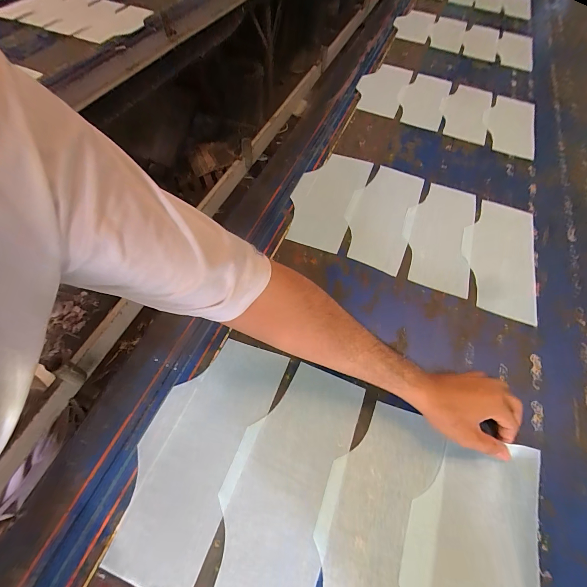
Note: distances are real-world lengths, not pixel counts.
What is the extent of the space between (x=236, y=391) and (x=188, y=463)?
0.10m

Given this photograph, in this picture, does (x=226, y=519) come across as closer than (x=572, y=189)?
Yes

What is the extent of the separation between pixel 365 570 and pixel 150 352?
383 millimetres

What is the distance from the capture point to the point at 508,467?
0.37 meters

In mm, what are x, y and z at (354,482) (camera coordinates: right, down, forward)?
(77, 237, 376)

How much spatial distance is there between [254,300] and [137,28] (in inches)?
47.89

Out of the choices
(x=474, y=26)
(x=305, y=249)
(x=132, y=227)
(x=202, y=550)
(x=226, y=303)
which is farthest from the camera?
(x=474, y=26)

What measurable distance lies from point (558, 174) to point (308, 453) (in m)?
0.84

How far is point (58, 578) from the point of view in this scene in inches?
12.45

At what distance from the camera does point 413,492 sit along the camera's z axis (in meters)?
0.37

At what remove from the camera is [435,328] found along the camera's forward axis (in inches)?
19.41

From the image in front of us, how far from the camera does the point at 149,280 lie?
0.25m

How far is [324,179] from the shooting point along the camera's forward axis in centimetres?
67.6

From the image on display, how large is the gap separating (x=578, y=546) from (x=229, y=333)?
51.0 centimetres

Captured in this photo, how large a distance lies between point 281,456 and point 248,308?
0.21 m

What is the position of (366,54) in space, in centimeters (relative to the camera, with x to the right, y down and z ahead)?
(24.2, -79.3, 99.8)

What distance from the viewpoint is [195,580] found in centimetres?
32.0

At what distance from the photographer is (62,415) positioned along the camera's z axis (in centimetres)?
54.8

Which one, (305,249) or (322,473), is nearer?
(322,473)

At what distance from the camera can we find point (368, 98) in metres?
0.83

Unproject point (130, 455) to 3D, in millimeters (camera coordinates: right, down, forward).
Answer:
(-205, 204, 378)

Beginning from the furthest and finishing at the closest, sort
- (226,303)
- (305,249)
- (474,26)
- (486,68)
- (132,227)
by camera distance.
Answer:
(474,26) → (486,68) → (305,249) → (226,303) → (132,227)

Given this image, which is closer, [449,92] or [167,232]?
[167,232]
